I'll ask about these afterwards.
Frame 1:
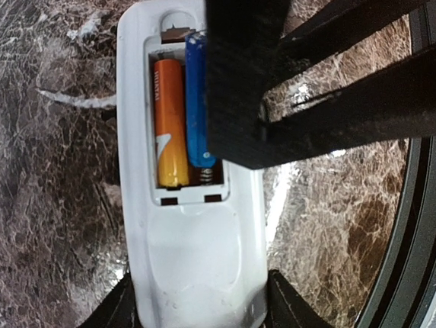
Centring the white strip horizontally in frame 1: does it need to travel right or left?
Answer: Right
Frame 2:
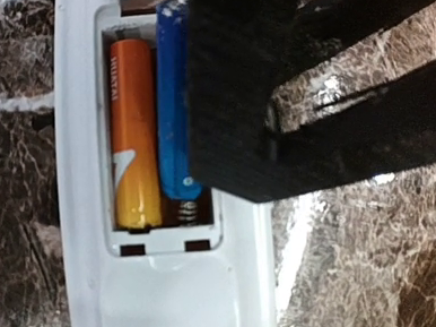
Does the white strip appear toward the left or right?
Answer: Left
